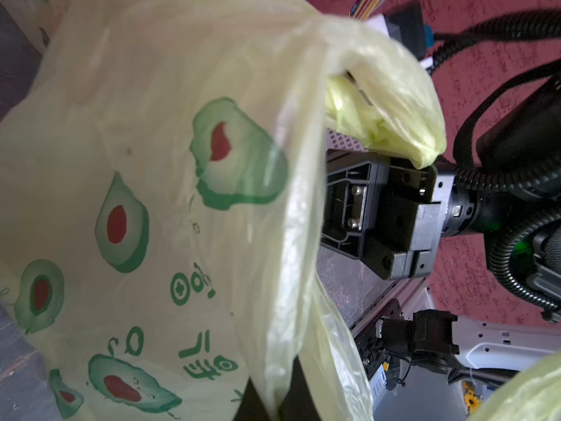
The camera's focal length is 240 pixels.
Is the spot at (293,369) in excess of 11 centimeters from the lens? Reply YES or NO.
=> NO
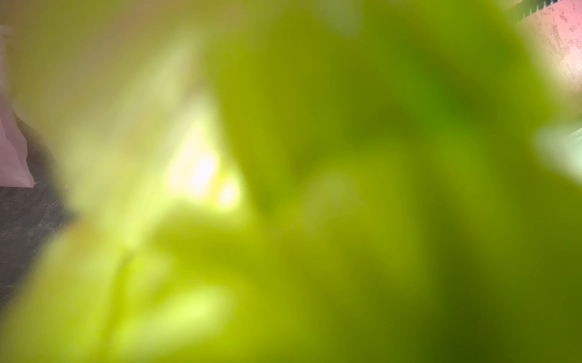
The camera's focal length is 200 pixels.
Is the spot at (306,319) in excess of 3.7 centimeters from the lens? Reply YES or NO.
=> NO
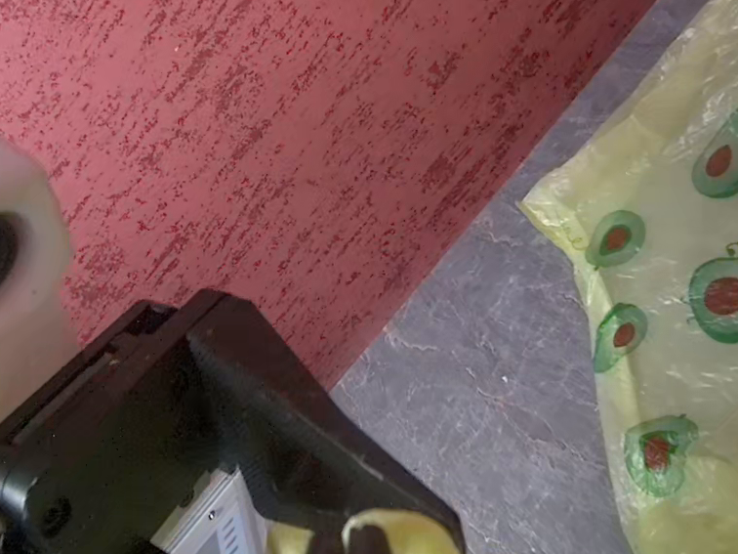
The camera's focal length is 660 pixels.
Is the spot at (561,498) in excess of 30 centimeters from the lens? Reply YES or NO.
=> YES
